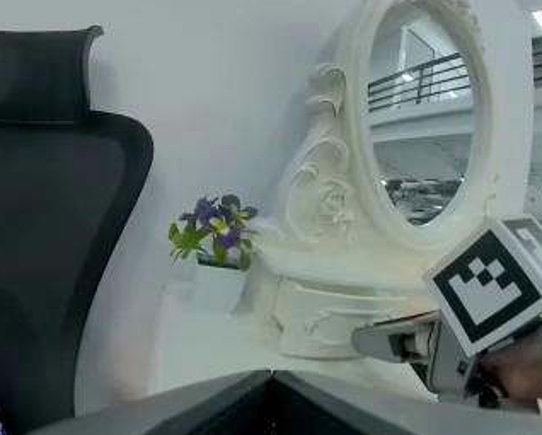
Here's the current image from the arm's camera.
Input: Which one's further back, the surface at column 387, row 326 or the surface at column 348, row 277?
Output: the surface at column 348, row 277
